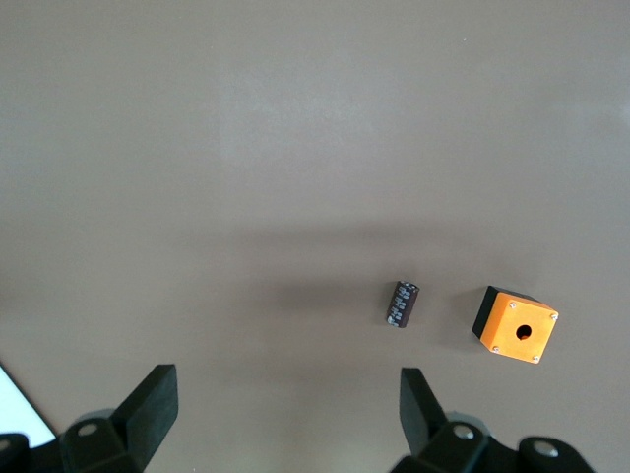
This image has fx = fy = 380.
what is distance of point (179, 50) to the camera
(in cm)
49.5 cm
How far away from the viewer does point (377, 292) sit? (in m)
0.560 m
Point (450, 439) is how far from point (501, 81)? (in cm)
52.1 cm
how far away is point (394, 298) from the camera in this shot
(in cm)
55.0 cm
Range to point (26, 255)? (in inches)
21.7 in
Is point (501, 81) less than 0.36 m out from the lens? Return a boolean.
false
